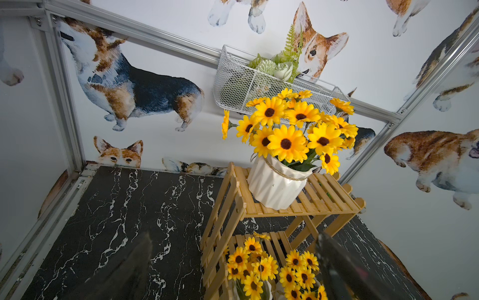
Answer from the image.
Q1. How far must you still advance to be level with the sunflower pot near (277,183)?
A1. 142 millimeters

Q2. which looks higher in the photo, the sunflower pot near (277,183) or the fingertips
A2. the sunflower pot near (277,183)

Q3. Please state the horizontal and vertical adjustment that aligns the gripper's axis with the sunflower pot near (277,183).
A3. right by 65 millimeters, down by 75 millimeters

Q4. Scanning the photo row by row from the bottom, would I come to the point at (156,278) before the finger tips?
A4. yes

